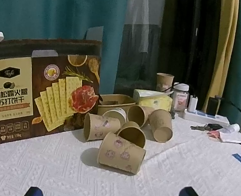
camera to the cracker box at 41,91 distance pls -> Depth: 0.46 meters.
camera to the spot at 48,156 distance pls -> Depth: 0.40 meters.
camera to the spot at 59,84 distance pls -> Depth: 0.48 meters.
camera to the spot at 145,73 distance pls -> Depth: 1.53 meters.
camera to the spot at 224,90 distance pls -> Depth: 1.13 meters.
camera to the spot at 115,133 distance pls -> Depth: 0.50 meters.
